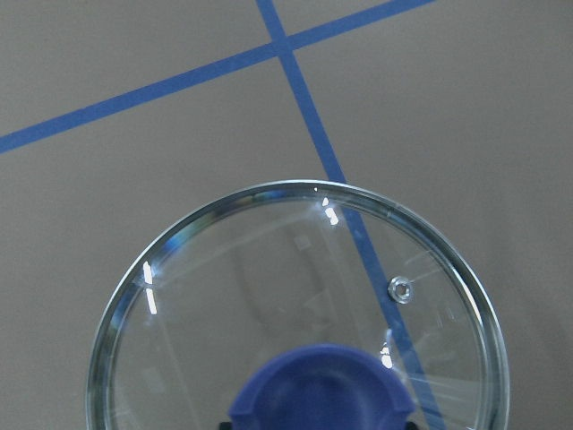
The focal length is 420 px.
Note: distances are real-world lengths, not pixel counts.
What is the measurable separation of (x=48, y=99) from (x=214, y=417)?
21.9cm

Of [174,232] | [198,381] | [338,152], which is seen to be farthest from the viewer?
[338,152]

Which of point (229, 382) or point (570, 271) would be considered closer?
point (229, 382)

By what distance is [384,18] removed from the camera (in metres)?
0.277

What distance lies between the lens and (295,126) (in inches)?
10.54

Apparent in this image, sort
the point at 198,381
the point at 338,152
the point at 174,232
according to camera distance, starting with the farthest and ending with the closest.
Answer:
1. the point at 338,152
2. the point at 198,381
3. the point at 174,232

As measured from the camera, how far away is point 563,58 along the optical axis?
0.283 meters

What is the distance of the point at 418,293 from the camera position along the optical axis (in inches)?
9.99

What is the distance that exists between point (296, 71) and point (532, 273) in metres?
0.202

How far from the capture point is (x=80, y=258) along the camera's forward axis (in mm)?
254

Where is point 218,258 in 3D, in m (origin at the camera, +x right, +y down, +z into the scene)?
(-0.041, 0.025, 0.251)

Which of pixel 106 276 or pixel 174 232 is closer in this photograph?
pixel 174 232

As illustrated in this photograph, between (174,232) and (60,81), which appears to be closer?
(174,232)

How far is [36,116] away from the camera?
0.258 meters

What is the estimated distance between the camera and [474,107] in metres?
0.276

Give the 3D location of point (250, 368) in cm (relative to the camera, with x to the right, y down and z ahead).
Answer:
(-2.2, 9.1, 24.9)

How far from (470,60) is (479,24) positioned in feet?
0.087

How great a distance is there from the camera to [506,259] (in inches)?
10.61

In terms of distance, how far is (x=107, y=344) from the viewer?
198 mm

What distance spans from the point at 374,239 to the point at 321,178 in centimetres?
5.1

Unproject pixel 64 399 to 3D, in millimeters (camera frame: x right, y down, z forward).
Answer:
(-133, 110, 248)

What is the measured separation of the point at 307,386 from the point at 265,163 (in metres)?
0.157
